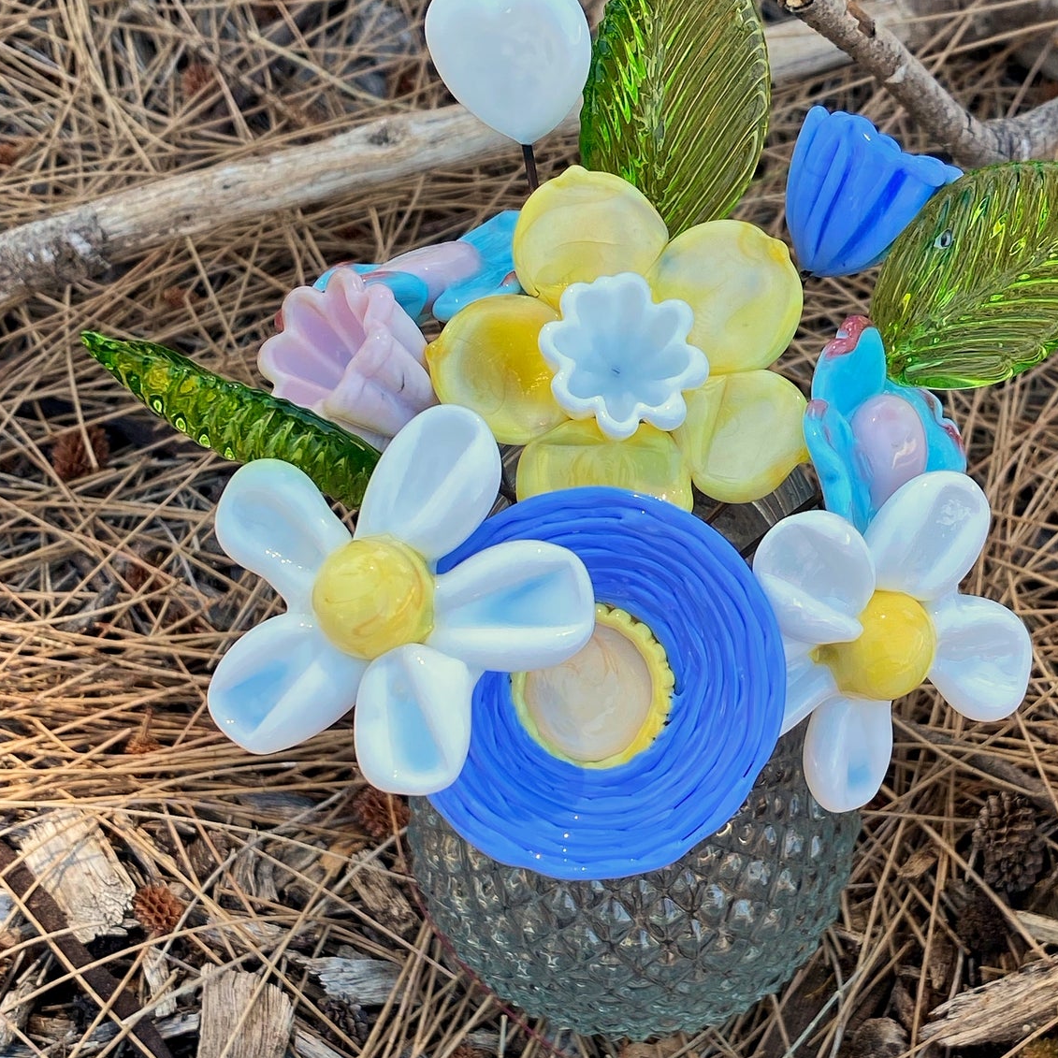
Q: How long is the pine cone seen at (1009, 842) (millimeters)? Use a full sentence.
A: The real-world length of the pine cone seen at (1009, 842) comes to approximately 27 mm.
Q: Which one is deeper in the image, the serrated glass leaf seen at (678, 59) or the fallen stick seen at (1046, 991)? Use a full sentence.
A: Of the fallen stick seen at (1046, 991) and the serrated glass leaf seen at (678, 59), the one farther from the camera is the fallen stick.
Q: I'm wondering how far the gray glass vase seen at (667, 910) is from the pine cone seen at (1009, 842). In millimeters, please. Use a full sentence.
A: Taking depth into account, the pine cone seen at (1009, 842) and the gray glass vase seen at (667, 910) are 128 mm apart.
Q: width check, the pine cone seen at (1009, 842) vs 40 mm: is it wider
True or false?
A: false
